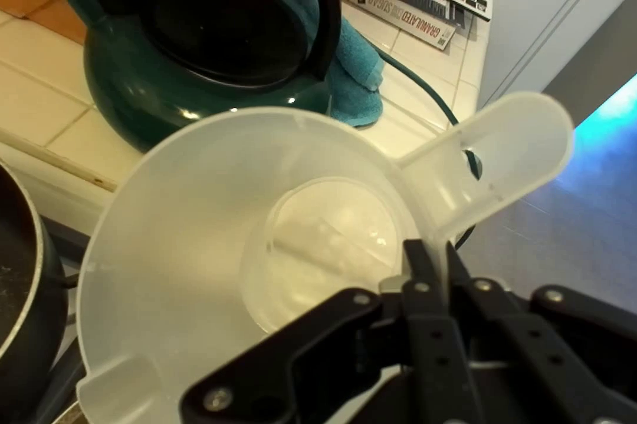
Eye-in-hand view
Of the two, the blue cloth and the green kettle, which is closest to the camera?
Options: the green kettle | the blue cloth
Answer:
the green kettle
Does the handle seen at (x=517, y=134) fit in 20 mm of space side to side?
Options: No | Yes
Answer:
No
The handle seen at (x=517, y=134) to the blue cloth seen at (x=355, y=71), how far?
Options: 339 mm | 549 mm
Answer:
339 mm
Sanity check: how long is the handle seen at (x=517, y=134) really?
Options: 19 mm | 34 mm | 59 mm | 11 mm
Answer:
59 mm
